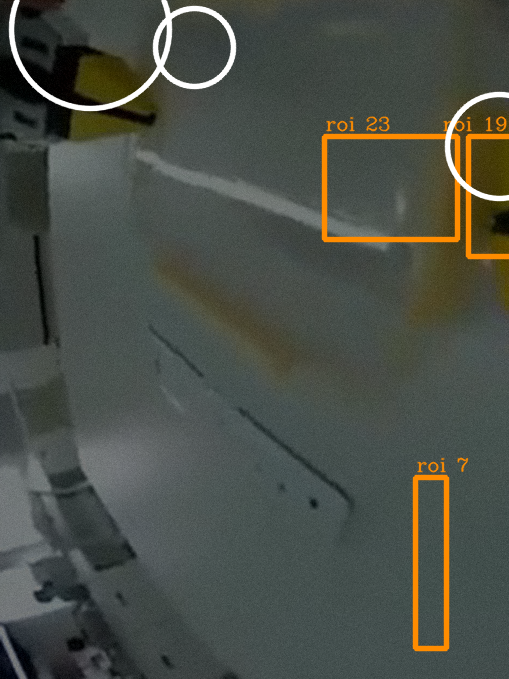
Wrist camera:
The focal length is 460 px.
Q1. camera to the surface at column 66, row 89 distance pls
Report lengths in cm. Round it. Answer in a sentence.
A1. The camera is 20 centimetres from the surface at column 66, row 89.

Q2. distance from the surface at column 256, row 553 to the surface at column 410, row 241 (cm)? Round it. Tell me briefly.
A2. Close to 35 centimetres.

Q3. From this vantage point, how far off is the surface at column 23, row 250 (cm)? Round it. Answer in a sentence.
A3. The depth is 434 centimetres.

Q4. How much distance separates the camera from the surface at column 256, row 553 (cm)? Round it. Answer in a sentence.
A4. I'd estimate 42 centimetres.

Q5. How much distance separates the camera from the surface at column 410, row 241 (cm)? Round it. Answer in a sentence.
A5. It's about 20 centimetres away.

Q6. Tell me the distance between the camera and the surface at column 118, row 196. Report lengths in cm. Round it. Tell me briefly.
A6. About 48 centimetres from the camera.

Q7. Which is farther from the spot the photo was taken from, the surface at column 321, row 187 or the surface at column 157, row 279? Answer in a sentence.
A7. The farther one is the surface at column 157, row 279.

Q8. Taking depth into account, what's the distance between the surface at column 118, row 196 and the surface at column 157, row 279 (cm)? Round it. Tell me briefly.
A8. Somewhere around 12 centimetres.

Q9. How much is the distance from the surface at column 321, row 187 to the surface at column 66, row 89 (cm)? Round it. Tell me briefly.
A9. approx 15 centimetres

